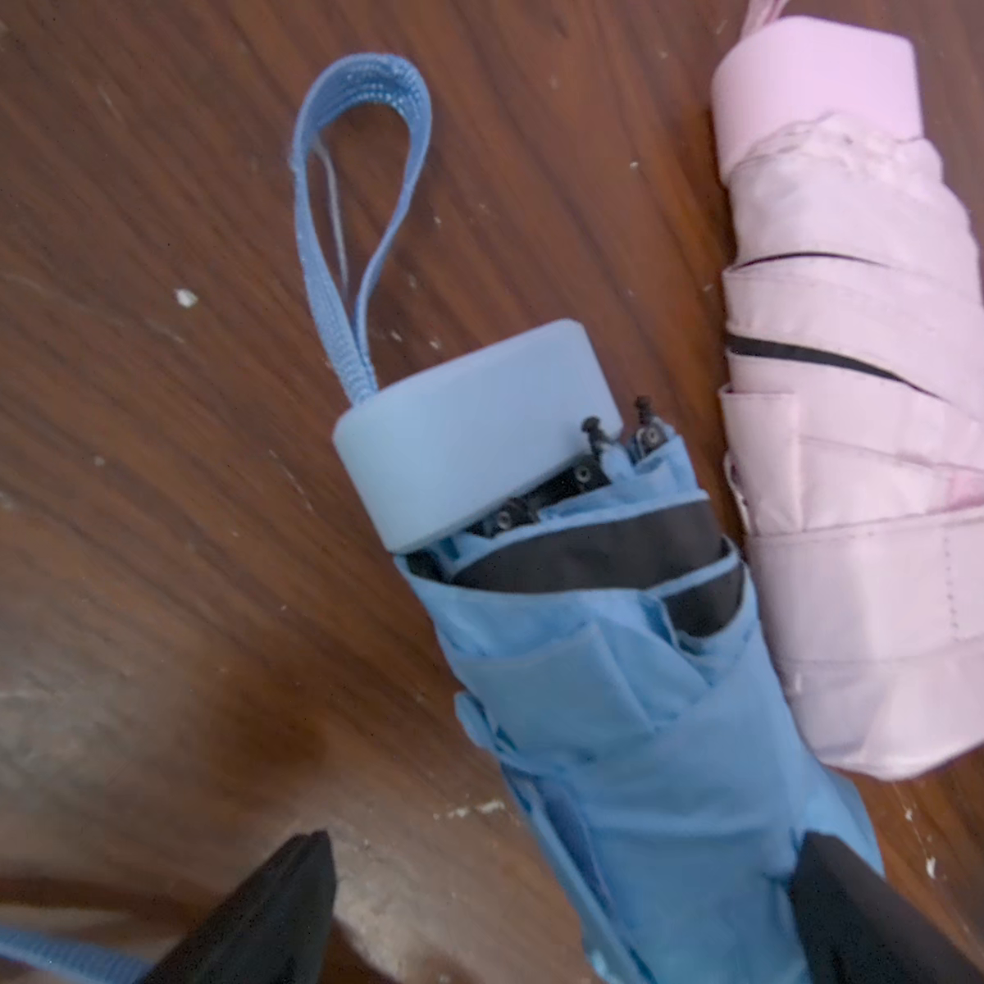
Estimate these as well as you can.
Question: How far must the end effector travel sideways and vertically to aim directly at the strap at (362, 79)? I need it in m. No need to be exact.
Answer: left: 0.04 and up: 0.11

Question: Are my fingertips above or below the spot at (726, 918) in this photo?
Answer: above

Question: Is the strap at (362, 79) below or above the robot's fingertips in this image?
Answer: above

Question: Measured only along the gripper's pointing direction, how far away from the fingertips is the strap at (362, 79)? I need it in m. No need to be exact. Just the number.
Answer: 0.07

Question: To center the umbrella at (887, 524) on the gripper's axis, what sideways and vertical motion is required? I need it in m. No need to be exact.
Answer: right: 0.08 and up: 0.03

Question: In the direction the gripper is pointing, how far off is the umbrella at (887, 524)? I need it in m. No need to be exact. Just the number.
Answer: 0.05

